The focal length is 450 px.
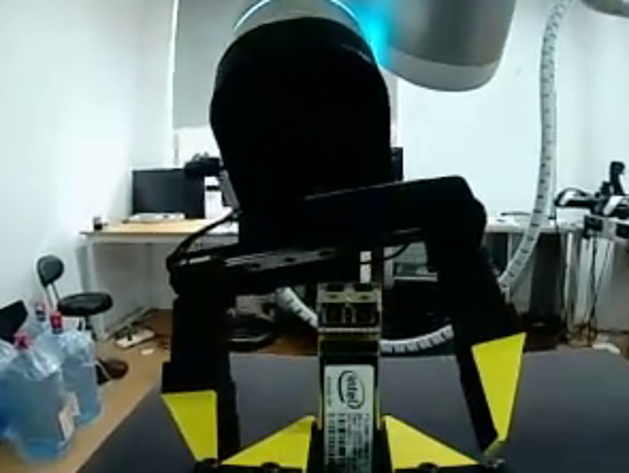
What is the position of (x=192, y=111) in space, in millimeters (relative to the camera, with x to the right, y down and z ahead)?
(-916, -933, 3191)

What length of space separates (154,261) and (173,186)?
0.60m

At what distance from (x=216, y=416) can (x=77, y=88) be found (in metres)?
2.97

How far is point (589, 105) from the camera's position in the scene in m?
2.62

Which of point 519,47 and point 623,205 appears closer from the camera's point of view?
point 623,205

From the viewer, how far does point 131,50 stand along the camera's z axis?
304.3 centimetres

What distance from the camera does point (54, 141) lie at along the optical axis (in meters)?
2.34

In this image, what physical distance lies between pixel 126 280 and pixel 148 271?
10.04 inches

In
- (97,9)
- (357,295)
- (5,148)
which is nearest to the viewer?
(357,295)

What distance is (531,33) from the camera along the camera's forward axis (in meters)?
2.69

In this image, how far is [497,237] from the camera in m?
2.58

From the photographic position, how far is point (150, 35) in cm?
313.8

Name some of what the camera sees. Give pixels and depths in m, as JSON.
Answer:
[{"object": "optical module", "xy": [348, 399], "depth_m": 0.097}]

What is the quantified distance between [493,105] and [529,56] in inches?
18.86

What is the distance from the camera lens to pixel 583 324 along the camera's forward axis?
230.1 cm

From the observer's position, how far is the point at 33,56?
2.05 metres

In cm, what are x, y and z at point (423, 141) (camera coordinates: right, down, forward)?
(72.1, -64.1, 290.1)

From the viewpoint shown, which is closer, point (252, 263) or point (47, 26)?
point (252, 263)
